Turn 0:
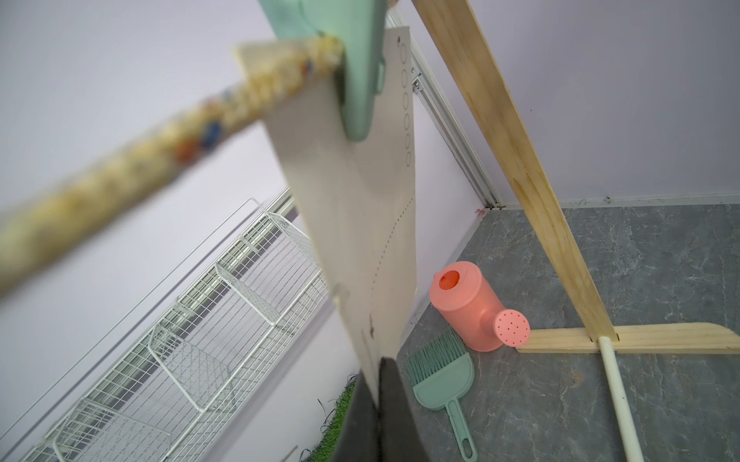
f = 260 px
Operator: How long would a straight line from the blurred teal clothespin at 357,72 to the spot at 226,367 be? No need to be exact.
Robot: About 51 centimeters, straight-line.
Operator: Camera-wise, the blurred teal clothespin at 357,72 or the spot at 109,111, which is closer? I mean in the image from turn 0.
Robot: The blurred teal clothespin at 357,72, I think.
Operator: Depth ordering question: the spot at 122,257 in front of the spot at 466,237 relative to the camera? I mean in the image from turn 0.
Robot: Yes
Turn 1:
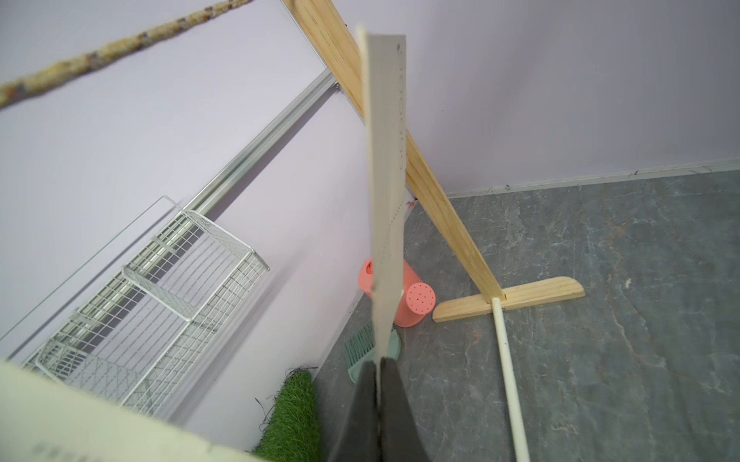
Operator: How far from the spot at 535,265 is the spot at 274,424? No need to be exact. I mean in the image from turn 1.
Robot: Just about 53 centimeters.
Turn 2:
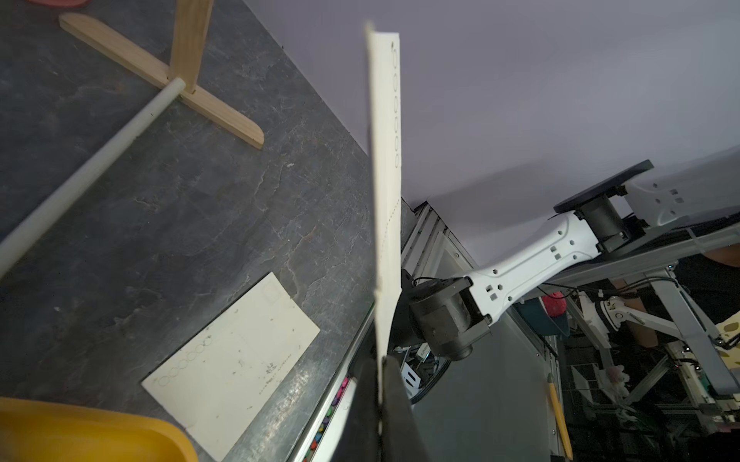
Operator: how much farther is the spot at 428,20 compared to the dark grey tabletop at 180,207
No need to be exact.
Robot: Around 14 centimeters, I think.
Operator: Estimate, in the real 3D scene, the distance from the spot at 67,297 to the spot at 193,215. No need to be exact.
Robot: Roughly 11 centimeters in a straight line.
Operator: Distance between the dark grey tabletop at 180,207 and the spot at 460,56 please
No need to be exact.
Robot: My estimate is 47 centimeters.
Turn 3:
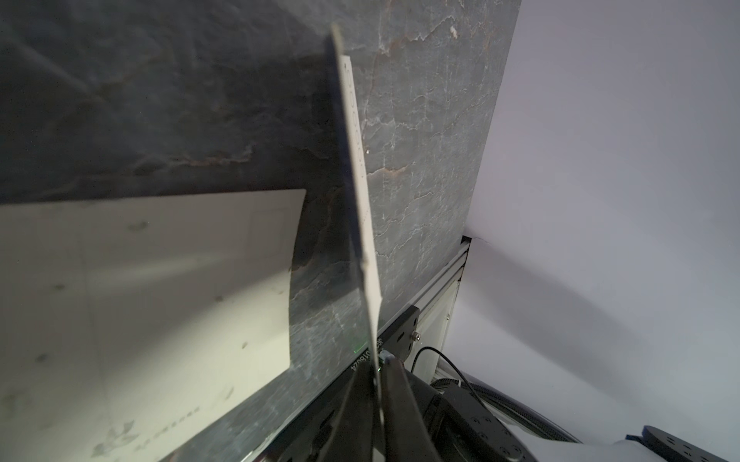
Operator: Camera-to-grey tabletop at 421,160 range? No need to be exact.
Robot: I'd estimate 21 centimeters.
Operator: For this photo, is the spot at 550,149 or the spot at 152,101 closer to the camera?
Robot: The spot at 152,101 is closest.
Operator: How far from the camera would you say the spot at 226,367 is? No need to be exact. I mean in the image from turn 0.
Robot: It's about 44 centimeters away.
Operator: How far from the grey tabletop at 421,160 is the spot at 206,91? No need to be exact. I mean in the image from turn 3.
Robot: 16 centimeters or so.
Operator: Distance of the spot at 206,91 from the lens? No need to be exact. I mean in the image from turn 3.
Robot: Roughly 8 centimeters.
